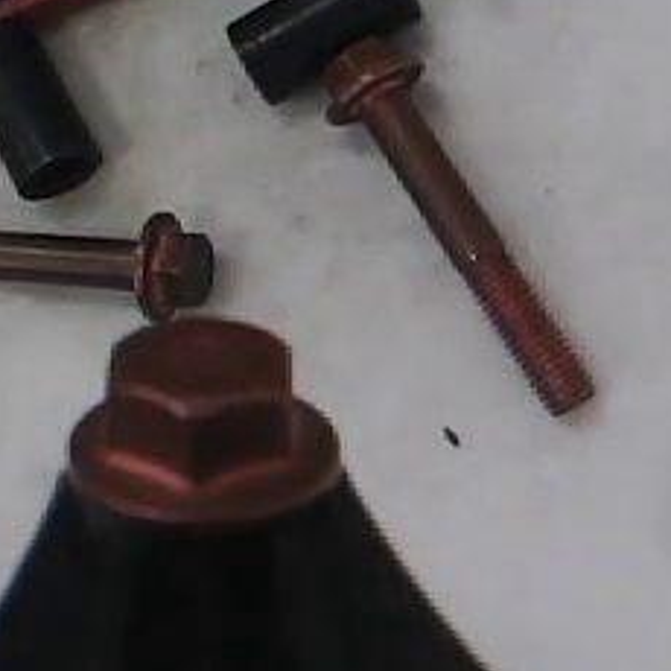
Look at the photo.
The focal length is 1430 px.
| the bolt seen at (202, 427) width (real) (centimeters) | 2 |
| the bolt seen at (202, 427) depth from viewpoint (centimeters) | 10 |
